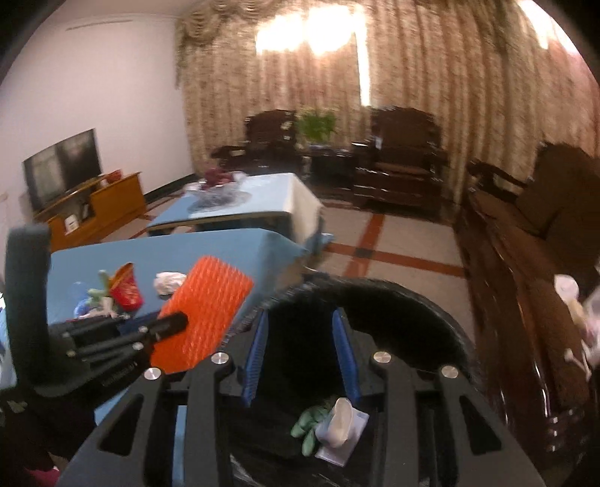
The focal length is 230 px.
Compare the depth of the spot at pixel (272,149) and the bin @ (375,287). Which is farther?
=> spot at pixel (272,149)
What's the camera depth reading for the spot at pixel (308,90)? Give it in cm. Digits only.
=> 228
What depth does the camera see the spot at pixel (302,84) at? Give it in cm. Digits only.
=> 226
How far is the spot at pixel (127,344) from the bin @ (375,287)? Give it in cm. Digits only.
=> 32
